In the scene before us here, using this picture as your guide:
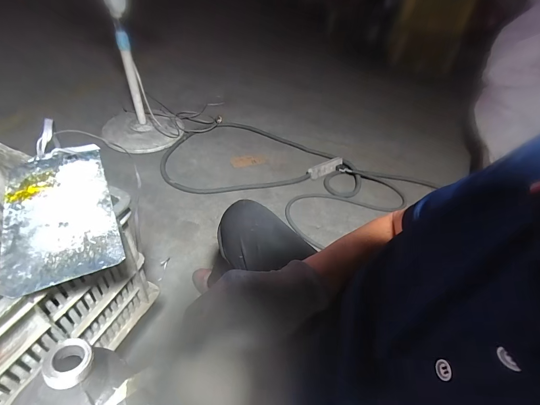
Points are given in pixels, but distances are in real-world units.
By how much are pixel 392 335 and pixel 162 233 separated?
2.984ft

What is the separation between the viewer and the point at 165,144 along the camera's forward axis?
1.293 m

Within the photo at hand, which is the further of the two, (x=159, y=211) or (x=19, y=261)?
(x=159, y=211)

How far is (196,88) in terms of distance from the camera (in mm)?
1590

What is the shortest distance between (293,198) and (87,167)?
32.49 inches

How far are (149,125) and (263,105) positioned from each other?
2.182 ft

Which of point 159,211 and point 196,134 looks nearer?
point 159,211

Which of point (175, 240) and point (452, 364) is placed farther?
point (175, 240)

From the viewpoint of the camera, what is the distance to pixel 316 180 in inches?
48.45

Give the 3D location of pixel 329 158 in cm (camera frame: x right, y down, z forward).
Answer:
(26.8, -19.8, 129.1)

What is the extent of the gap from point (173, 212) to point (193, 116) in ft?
2.054

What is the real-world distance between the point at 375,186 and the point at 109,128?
121.3cm

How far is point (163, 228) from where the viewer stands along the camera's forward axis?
39.88 inches

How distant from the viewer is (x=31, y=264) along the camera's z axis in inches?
12.19

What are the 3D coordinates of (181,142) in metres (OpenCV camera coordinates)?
(-0.407, -0.274, 1.322)

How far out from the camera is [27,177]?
0.400 metres

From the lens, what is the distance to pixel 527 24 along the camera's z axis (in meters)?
1.056

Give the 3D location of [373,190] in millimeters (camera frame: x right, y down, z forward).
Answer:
(434, -50, 1205)

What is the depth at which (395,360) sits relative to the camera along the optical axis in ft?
0.660

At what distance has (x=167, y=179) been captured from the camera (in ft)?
3.848

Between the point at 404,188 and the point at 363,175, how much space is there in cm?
17.7

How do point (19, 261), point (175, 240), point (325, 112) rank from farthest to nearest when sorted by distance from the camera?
point (325, 112) → point (175, 240) → point (19, 261)

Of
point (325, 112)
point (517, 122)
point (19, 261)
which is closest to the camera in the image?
point (19, 261)
